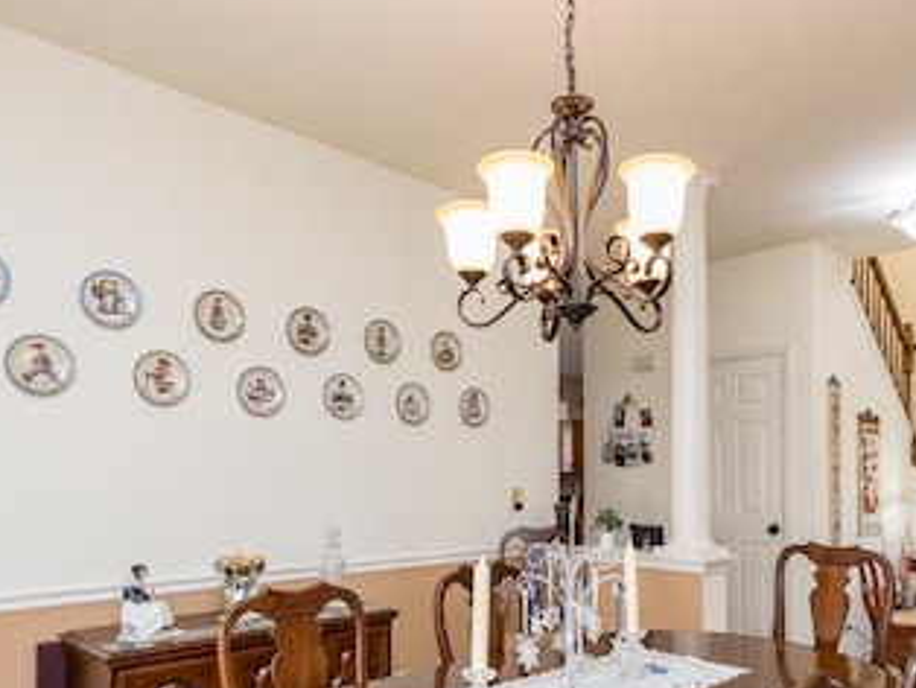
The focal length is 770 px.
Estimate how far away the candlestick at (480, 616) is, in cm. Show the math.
Opposite edges: (482, 556), (479, 676)
True span: about 24.9 cm
Span in pixels = sqrt((482 - 479)^2 + (676 - 556)^2) = 120 px
Distance from the camera = focal length * true span / span in pixels = 770 * 24.9 / 120 = 159.8 cm
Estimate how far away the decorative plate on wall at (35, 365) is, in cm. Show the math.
Opposite edges: (3, 364), (75, 364)
True span: about 25.0 cm
Span in pixels = 75 - 3 = 72 px
Distance from the camera = focal length * true span / span in pixels = 770 * 25.0 / 72 = 267.4 cm
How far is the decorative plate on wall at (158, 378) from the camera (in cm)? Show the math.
Opposite edges: (132, 377), (190, 377)
True span: about 22.5 cm
Span in pixels = 190 - 132 = 58 px
Distance from the camera = focal length * true span / span in pixels = 770 * 22.5 / 58 = 298.7 cm
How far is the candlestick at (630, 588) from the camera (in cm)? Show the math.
Opposite edges: (628, 543), (631, 643)
True span: about 25.2 cm
Span in pixels = sqrt((631 - 628)^2 + (643 - 543)^2) = 100 px
Distance from the camera = focal length * true span / span in pixels = 770 * 25.2 / 100 = 194.0 cm
